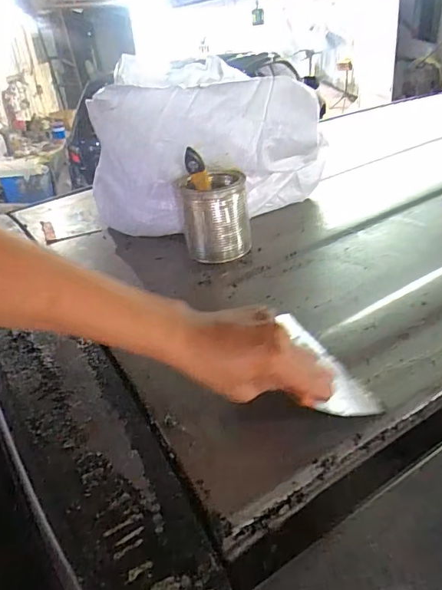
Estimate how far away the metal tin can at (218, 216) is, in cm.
66.3
